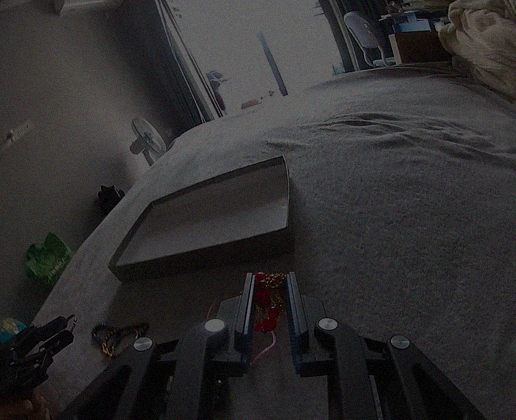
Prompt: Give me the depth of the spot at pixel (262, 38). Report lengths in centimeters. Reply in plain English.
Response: In this image, the depth of the spot at pixel (262, 38) is roughly 211.5 cm.

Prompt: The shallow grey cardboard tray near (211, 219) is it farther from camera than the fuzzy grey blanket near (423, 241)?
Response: yep

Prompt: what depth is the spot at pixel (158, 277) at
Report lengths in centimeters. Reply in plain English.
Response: The estimated depth of the spot at pixel (158, 277) from the camera is 30.0 cm.

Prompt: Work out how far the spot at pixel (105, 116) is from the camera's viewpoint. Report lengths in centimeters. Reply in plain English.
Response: In camera coordinates, the spot at pixel (105, 116) has a depth of 159.1 cm.

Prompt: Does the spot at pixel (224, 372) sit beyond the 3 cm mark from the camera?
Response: yep

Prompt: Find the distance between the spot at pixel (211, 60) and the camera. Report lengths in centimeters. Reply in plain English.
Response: From the viewpoint of this photo, the spot at pixel (211, 60) is 259.0 cm away.

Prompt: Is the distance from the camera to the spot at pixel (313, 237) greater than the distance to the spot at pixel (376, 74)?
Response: nope

